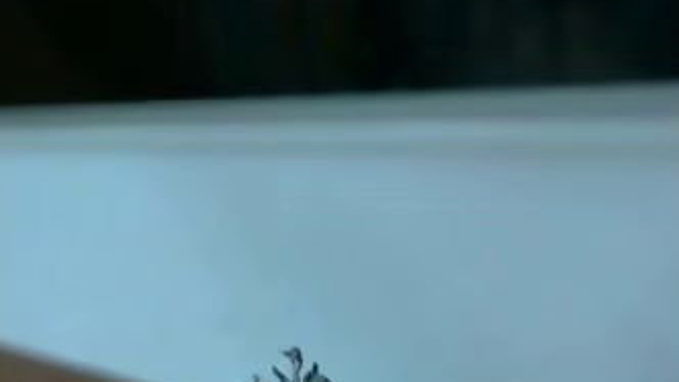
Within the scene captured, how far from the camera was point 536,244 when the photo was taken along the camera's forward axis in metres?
0.489

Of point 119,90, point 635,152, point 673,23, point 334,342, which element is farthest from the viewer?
point 119,90

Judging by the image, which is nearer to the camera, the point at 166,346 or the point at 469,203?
the point at 469,203

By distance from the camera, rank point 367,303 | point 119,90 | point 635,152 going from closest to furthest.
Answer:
1. point 635,152
2. point 367,303
3. point 119,90

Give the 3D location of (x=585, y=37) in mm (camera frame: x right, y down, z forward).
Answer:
(190, -119, 539)

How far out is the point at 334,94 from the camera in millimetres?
627

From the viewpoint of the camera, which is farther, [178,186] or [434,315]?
[178,186]

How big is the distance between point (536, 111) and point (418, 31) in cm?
15.3

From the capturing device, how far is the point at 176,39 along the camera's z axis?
26.19 inches

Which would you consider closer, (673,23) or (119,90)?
(673,23)

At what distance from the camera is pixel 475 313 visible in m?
0.544

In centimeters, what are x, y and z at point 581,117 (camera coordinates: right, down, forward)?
(15.5, -4.8, 44.8)

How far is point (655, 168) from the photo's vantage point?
0.430m

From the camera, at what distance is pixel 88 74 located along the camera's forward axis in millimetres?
728

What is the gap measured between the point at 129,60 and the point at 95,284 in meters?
0.276

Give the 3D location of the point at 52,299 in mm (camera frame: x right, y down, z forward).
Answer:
(-382, 144, 845)

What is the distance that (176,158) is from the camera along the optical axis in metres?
0.602

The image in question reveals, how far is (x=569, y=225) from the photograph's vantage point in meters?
0.472

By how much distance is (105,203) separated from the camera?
68.6 cm

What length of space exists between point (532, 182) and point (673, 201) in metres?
0.084

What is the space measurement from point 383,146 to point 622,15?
0.207 m

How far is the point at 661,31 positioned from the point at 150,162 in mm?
441

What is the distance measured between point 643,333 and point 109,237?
521mm
